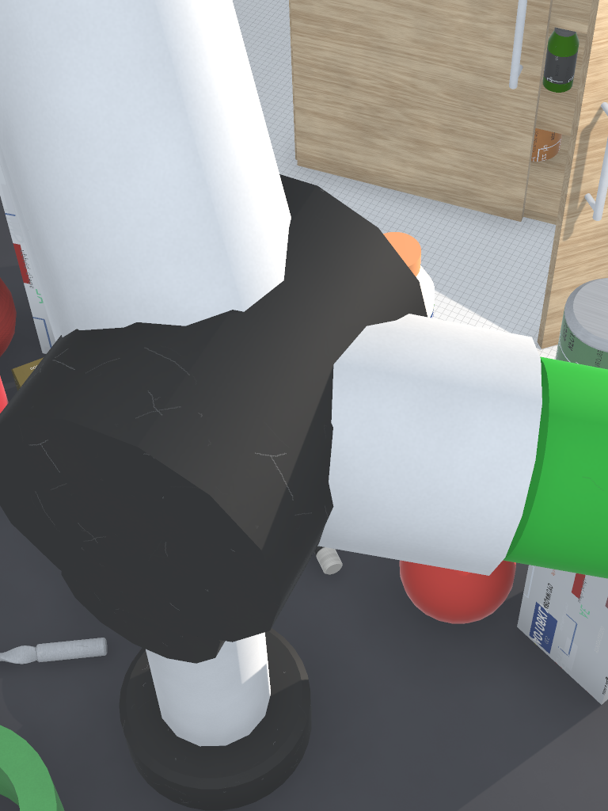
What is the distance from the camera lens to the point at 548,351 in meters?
1.924

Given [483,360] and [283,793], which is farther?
[283,793]

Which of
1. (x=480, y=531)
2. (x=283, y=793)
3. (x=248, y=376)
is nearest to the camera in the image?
(x=248, y=376)

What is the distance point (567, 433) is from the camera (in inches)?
12.15

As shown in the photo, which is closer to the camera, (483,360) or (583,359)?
(483,360)

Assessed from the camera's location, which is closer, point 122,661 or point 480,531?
point 480,531

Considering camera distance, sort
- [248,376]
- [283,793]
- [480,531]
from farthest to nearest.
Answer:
[283,793] > [480,531] > [248,376]

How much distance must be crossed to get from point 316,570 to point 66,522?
495mm

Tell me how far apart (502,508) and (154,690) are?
0.446 meters

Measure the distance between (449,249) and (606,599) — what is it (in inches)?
55.64

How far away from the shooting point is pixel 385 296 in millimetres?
316

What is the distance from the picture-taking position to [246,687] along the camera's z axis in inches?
26.07

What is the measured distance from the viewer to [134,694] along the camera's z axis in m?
0.714

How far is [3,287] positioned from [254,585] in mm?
618

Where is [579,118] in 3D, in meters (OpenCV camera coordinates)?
(0.318, -0.331, 1.602)

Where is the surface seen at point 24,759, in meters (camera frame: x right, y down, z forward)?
(-0.136, 0.173, 0.680)

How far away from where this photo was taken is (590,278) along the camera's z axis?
6.028 feet

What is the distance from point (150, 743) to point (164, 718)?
0.014 m

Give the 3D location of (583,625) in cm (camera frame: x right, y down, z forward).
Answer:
(14.3, 11.2, 70.8)

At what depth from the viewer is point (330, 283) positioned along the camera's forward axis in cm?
30.6

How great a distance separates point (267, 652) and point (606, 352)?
236mm

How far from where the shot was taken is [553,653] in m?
0.753

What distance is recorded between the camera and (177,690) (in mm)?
653
